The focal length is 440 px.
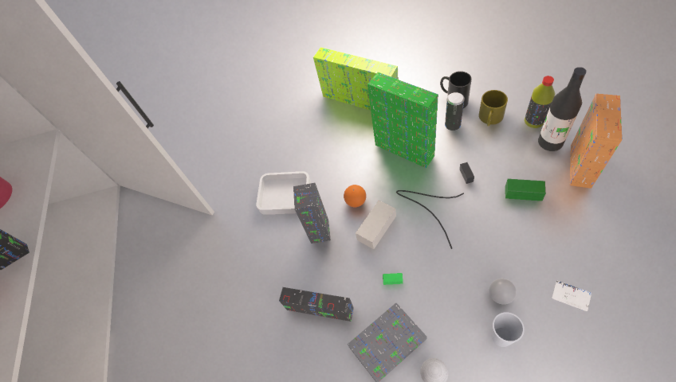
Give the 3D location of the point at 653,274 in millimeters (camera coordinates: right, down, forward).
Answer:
(822, 217, 1148)

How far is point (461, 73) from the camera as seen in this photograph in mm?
1479

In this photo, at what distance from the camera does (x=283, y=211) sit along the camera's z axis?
4.592 ft

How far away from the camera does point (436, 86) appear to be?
1.602 metres

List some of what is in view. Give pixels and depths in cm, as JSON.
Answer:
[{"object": "tray", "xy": [279, 192], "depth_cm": 145.8}, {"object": "box", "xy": [348, 76], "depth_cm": 148.8}, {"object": "mug", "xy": [493, 101], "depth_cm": 149.0}]

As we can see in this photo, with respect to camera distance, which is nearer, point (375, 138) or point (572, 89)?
point (572, 89)

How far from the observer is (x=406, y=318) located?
1156 millimetres

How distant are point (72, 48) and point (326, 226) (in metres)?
0.750

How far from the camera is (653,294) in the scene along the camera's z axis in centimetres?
112.2

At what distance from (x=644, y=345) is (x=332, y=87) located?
1.186 m

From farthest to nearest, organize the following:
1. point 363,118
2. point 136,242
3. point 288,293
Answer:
point 363,118 → point 136,242 → point 288,293

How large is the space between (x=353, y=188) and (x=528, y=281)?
553 millimetres

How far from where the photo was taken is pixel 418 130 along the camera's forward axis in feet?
4.214

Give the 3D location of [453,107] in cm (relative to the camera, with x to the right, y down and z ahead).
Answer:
(36.5, -26.4, 138.4)

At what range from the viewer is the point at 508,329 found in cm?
111.8

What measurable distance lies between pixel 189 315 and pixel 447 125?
1008mm

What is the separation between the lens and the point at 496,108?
140.8 cm

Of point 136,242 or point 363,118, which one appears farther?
point 363,118
